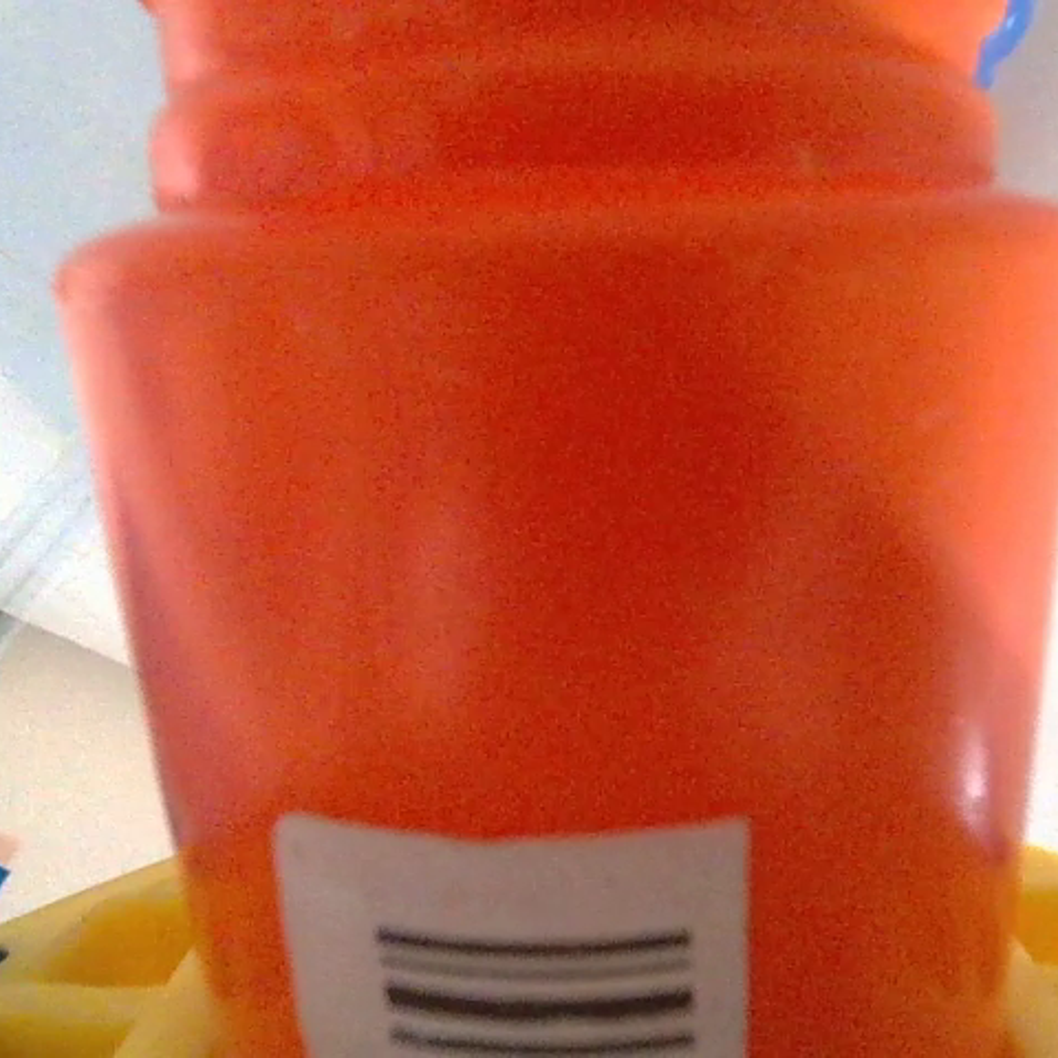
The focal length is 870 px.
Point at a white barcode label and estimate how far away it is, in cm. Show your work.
Position in the image: (433, 946)
Opposite edges: (287, 936), (746, 936)
Apparent span = 746 - 287 = 459 px
True span: about 2.8 cm
Distance from the camera = focal length * true span / apparent span = 870 * 2.8 / 459 = 5.3 cm
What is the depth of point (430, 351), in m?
0.042
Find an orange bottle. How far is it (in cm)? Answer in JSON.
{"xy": [574, 373], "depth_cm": 4.2}
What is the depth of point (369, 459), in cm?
4.4
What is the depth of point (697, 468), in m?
0.043
